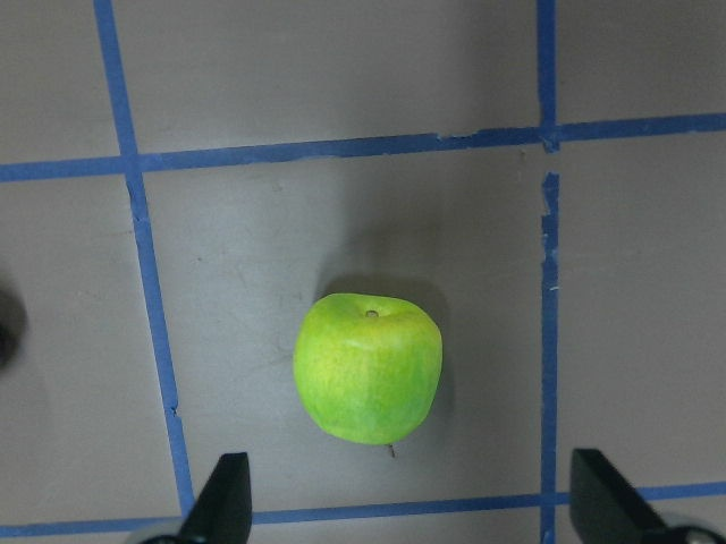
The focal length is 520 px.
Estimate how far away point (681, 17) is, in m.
0.252
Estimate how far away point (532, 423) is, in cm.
30.4
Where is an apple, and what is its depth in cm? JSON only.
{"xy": [366, 365], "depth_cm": 24.8}
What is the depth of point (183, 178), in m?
0.268
